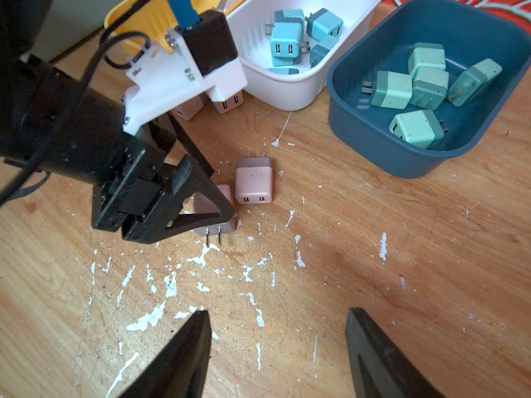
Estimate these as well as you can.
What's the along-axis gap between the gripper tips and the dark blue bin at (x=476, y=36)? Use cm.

29.6 cm more.

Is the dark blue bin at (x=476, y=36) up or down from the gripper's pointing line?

Move the gripper up.

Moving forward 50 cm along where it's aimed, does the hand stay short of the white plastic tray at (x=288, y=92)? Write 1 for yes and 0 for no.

0

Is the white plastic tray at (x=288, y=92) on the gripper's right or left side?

That's right.

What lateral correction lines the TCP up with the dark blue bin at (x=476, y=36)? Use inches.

Around 10.4 in to the right.

